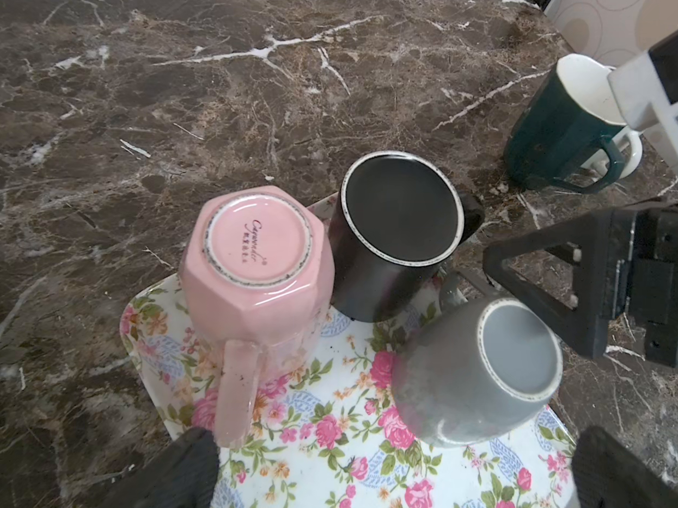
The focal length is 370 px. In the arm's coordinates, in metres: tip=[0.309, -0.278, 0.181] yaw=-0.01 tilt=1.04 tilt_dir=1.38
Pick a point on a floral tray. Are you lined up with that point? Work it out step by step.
Floral tray: at (335, 492)
Going straight down, the gripper lands at: (311, 471)
Offset right in the picture ≈ 0.016 m
Offset up in the picture ≈ -0.011 m
Picture right, in the arm's axes = (cos(yaw), sin(yaw)) = (cos(-0.01), sin(-0.01)) = (1.000, -0.010)
Picture up, in the arm's axes = (-sin(yaw), cos(yaw)) = (0.010, 1.000)
Move = offset right * picture right + offset up * picture up = 0.016 * (1.000, -0.010) + (-0.011) * (0.010, 1.000) = (0.016, -0.011) m
New position = tip + move = (0.309, -0.278) + (0.016, -0.011) = (0.325, -0.289) m
Distance to move = sqrt(0.016^2 + (-0.011)^2) = 0.019 m
Lined up (within 0.02 m)? 0.019 < 0.02, so yes
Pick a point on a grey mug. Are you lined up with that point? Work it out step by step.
Grey mug: at (476, 374)
Going straight down, the gripper lands at: (311, 471)
Offset right in the picture ≈ 0.070 m
Offset up in the picture ≈ 0.039 m
Picture right, in the arm's axes = (cos(yaw), sin(yaw)) = (cos(-0.01), sin(-0.01)) = (1.000, -0.010)
Picture up, in the arm's axes = (-sin(yaw), cos(yaw)) = (0.010, 1.000)
Move = offset right * picture right + offset up * picture up = 0.070 * (1.000, -0.010) + 0.039 * (0.010, 1.000) = (0.070, 0.038) m
New position = tip + move = (0.309, -0.278) + (0.070, 0.038) = (0.379, -0.240) m
Distance to move = sqrt(0.070^2 + 0.038^2) = 0.080 m
Lined up (within 0.02 m)? 0.080 >= 0.02, so no
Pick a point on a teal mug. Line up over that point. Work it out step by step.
Teal mug: at (570, 131)
Going straight down, the gripper lands at: (311, 471)
Offset right in the picture ≈ 0.194 m
Offset up in the picture ≈ 0.245 m
Picture right, in the arm's axes = (cos(yaw), sin(yaw)) = (cos(-0.01), sin(-0.01)) = (1.000, -0.010)
Picture up, in the arm's axes = (-sin(yaw), cos(yaw)) = (0.010, 1.000)
Move = offset right * picture right + offset up * picture up = 0.194 * (1.000, -0.010) + 0.245 * (0.010, 1.000) = (0.196, 0.243) m
New position = tip + move = (0.309, -0.278) + (0.196, 0.243) = (0.505, -0.035) m
Distance to move = sqrt(0.196^2 + 0.243^2) = 0.312 m
Lined up already (within 0.02 m)? 0.312 >= 0.02, so no
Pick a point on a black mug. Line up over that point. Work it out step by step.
Black mug: at (404, 218)
Going straight down, the gripper lands at: (311, 471)
Offset right in the picture ≈ 0.030 m
Offset up in the picture ≈ 0.120 m
Picture right, in the arm's axes = (cos(yaw), sin(yaw)) = (cos(-0.01), sin(-0.01)) = (1.000, -0.010)
Picture up, in the arm's axes = (-sin(yaw), cos(yaw)) = (0.010, 1.000)
Move = offset right * picture right + offset up * picture up = 0.030 * (1.000, -0.010) + 0.120 * (0.010, 1.000) = (0.031, 0.120) m
New position = tip + move = (0.309, -0.278) + (0.031, 0.120) = (0.340, -0.158) m
Distance to move = sqrt(0.031^2 + 0.120^2) = 0.124 m
Lined up already (within 0.02 m)? 0.124 >= 0.02, so no
